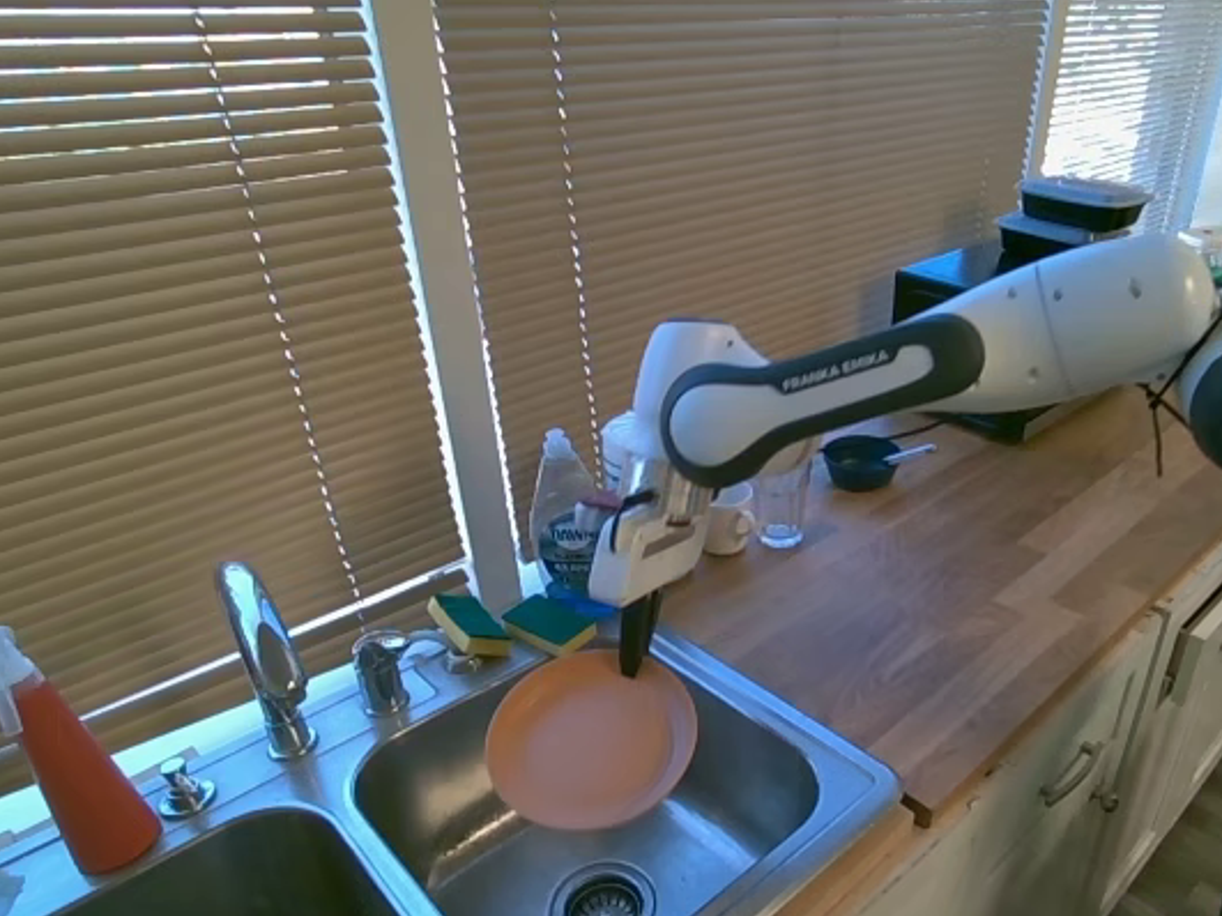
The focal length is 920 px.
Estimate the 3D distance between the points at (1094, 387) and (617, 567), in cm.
41.7
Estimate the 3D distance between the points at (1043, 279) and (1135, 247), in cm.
6.7
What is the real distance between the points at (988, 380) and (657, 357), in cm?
29.7
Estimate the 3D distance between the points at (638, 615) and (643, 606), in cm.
1.2
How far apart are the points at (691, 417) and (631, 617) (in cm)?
25.8
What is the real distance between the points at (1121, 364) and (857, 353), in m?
0.197
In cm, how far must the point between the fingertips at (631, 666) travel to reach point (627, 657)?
1.5
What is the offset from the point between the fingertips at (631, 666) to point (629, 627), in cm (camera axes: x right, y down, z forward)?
0.0, -4.2, -2.3
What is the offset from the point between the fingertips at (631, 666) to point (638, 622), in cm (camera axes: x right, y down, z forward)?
1.0, -4.7, -2.9
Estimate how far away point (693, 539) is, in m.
0.962
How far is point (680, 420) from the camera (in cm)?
73.8
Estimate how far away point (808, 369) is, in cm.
71.0
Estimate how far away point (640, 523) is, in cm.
81.9
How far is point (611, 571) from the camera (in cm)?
81.4
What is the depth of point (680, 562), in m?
0.938
